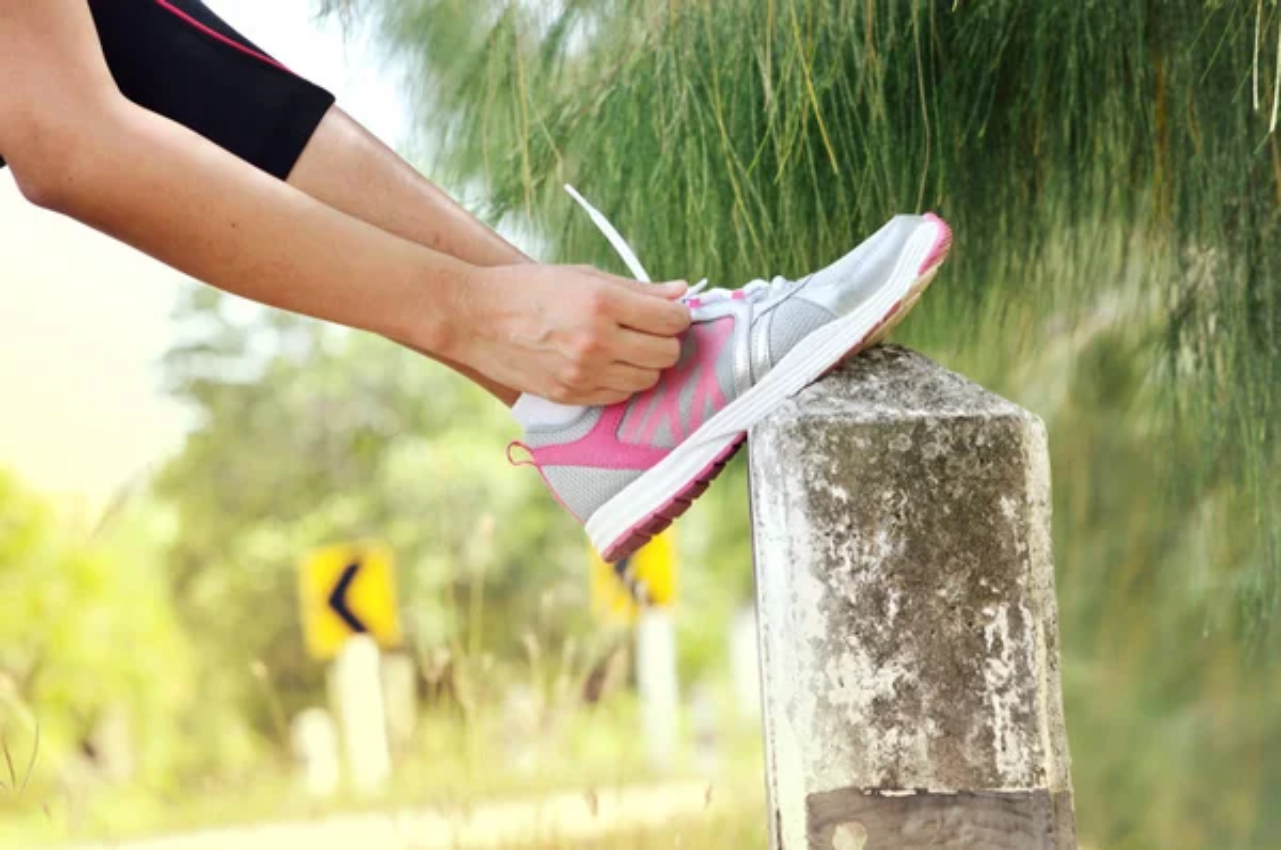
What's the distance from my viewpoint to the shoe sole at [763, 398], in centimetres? 119.4 centimetres
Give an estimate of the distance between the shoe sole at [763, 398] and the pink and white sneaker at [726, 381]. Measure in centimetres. 2.7 centimetres
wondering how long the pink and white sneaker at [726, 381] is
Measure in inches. 10.3 inches
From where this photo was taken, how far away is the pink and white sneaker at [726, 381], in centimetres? 121.1 centimetres
